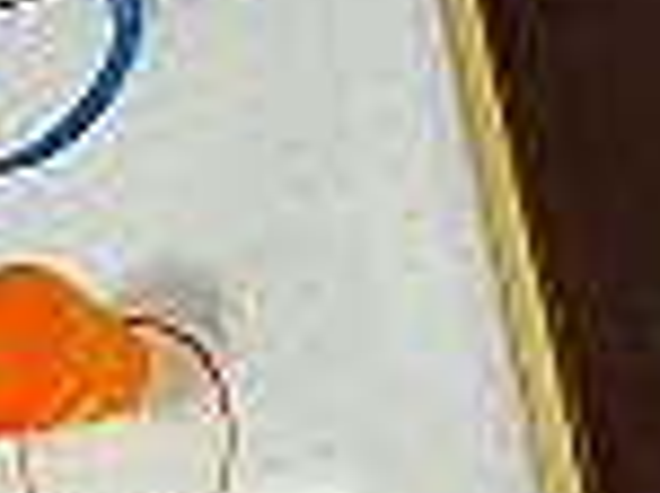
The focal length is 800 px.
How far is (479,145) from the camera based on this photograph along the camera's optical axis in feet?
1.151

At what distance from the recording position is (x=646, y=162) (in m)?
1.077

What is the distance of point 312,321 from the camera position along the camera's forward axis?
0.380 metres

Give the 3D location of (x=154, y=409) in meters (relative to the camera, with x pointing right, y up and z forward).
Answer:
(-0.089, -0.082, 0.402)

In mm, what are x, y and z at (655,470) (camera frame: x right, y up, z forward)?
(390, -269, 990)

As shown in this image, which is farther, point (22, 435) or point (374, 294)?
point (374, 294)

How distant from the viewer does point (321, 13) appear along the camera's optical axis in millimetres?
420

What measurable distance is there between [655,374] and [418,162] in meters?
0.757

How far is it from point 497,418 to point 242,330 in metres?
0.129

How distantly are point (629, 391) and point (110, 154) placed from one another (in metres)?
0.792

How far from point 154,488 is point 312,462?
0.279 ft

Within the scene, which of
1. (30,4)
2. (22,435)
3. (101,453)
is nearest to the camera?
(22,435)

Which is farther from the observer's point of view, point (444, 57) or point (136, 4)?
point (136, 4)

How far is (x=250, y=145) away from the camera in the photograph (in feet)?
1.367

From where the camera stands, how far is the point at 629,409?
1017 mm

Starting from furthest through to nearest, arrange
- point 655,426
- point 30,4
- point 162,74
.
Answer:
point 655,426
point 30,4
point 162,74

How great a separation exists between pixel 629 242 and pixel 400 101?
2.509 feet

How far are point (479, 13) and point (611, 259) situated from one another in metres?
0.768

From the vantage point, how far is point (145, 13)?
18.40 inches

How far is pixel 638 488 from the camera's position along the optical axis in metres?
0.993

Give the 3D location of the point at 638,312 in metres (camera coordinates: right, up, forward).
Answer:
(0.392, -0.083, 1.038)

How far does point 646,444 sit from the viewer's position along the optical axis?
1.001 meters

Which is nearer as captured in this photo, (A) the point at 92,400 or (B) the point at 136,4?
(A) the point at 92,400
